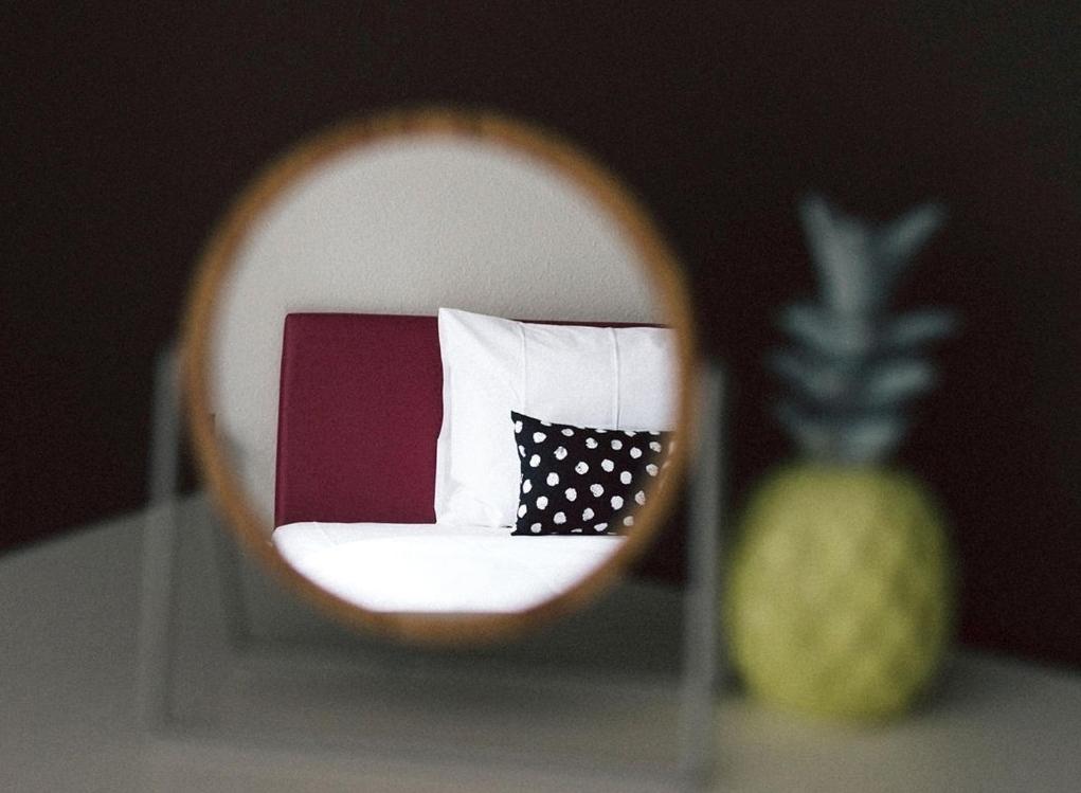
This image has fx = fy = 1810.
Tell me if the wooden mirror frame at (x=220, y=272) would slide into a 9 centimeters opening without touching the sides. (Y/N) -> N
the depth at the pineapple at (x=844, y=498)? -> 69.5 centimeters
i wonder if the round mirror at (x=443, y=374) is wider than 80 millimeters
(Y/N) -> Y
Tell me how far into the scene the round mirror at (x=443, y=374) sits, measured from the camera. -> 69.6 centimeters
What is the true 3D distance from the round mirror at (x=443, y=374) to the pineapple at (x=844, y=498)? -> 16.2 centimeters
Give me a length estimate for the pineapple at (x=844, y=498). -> 19.1 centimeters
